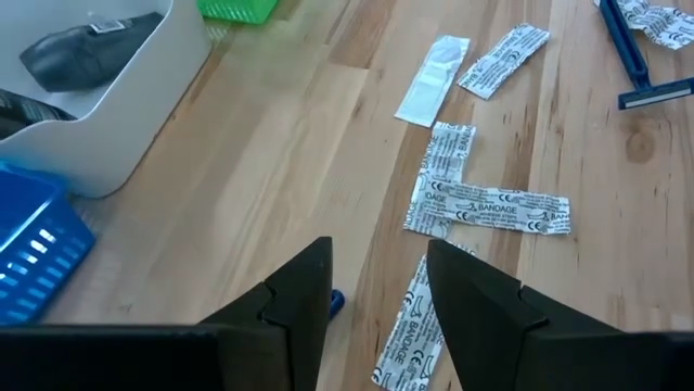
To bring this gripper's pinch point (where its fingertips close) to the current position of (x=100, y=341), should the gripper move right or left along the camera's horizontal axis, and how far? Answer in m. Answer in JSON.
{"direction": "left", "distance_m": 0.035}

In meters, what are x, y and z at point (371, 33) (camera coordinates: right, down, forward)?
(0.020, -0.148, 0.313)

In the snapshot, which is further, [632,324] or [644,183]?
[644,183]

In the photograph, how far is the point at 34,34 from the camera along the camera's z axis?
0.29 m

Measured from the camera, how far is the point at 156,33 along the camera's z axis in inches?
9.96

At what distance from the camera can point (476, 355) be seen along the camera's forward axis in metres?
0.07

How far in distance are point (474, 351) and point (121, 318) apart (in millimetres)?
230

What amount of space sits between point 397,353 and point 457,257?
0.408ft

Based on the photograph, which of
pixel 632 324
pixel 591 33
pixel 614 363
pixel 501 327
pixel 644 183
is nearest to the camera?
pixel 614 363

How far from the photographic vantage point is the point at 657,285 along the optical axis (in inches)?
7.71

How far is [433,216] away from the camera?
0.23 meters

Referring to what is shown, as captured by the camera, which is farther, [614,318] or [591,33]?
[591,33]

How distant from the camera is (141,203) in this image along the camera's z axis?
0.26m

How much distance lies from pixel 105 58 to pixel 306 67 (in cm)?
17.1

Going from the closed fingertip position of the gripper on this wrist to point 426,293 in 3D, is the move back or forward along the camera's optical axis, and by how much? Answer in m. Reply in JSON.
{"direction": "forward", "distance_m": 0.093}

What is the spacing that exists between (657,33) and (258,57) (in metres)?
0.33

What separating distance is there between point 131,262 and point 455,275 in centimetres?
23.4

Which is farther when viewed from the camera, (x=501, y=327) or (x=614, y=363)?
(x=501, y=327)

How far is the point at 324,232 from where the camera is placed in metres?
0.23

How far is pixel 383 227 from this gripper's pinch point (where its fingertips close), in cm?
12.1

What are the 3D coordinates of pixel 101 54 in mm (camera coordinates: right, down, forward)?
(-210, -122, 294)

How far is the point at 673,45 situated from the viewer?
0.27m

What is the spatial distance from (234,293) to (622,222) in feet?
0.80

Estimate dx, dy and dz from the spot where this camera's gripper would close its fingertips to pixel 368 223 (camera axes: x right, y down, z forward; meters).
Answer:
(0.002, -0.003, 0.123)

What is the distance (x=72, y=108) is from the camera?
30.5cm

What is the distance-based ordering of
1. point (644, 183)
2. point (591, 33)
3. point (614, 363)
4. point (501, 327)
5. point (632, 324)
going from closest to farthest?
point (614, 363), point (501, 327), point (632, 324), point (644, 183), point (591, 33)

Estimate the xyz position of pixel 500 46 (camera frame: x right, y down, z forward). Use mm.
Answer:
(124, -125, 286)
